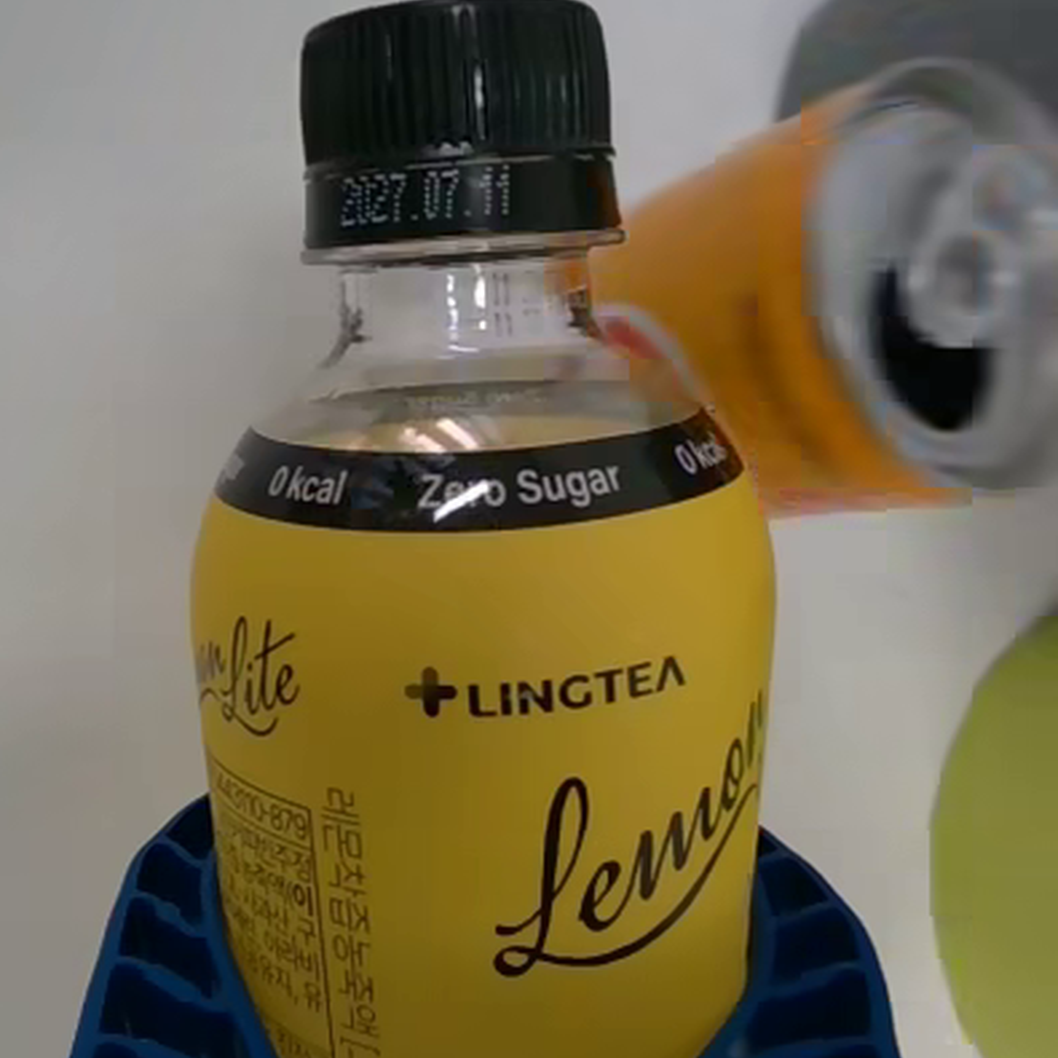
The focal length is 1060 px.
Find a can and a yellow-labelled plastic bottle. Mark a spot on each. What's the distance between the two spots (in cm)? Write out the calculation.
Can: at (804, 341), depth ≈ 11.6 cm
Yellow-labelled plastic bottle: at (480, 812), depth ≈ 12.8 cm
Offset in the image plane ≈ 6.6 cm
Depth offset = 12.8 - 11.6 = 1.2 cm
Distance = sqrt(offset in the image plane^2 + depth offset^2) = sqrt(6.6^2 + 1.2^2) = 6.7 cm
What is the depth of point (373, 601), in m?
0.13
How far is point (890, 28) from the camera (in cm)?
32.1
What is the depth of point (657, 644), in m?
0.13
